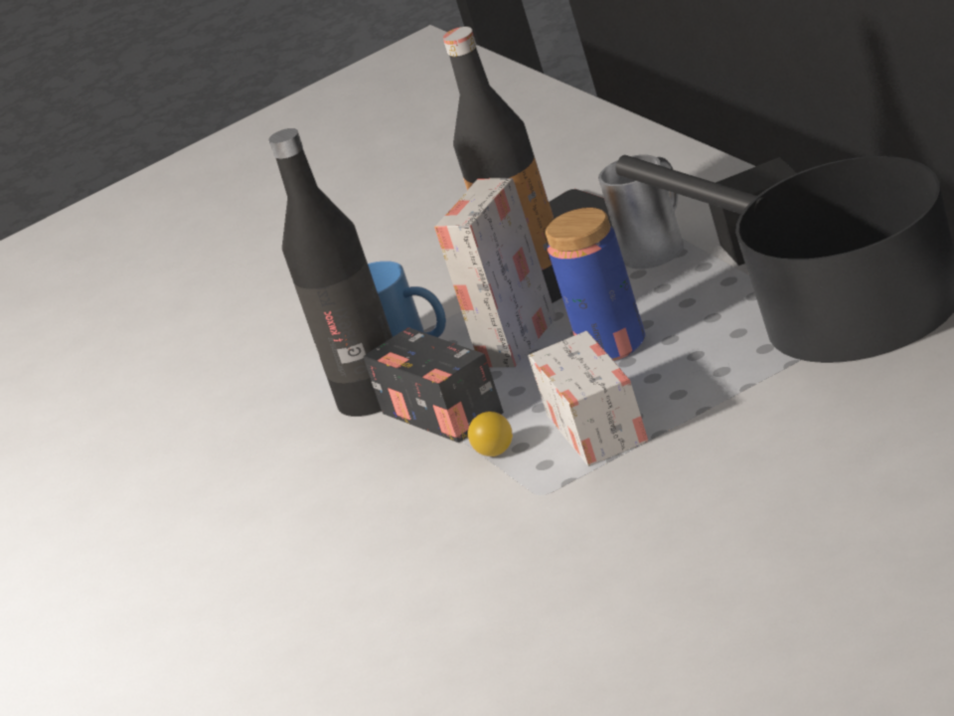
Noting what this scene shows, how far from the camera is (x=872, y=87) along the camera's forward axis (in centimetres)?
387.4

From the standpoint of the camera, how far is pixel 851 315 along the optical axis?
3304mm

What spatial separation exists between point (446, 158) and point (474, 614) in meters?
0.979

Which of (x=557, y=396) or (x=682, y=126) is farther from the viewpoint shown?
(x=682, y=126)

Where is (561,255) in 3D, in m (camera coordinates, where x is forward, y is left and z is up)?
(3.412, -0.083, 0.100)

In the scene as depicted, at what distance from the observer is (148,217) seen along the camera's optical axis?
13.416 ft

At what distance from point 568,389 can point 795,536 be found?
30.7 cm

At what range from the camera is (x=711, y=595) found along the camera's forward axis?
3.047m

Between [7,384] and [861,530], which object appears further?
[7,384]

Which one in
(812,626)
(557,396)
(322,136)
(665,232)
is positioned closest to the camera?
(812,626)

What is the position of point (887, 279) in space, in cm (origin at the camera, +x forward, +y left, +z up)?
(329.0, -38.6, 7.3)

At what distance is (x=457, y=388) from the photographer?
3.392 metres

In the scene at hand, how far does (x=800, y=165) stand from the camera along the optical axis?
4.115m

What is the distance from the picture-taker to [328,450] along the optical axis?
136.64 inches

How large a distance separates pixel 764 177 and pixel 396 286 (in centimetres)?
39.1

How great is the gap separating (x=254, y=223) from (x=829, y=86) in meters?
0.670

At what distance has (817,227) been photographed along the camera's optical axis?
11.384 feet
